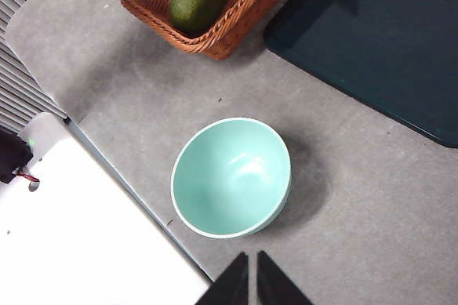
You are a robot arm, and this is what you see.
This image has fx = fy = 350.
The distance from the fingertips to the basket @ (245,7) is 34.2 cm.
The arm's lateral step to align the jaws with the teal bowl @ (231,171) is 2.2 cm left.
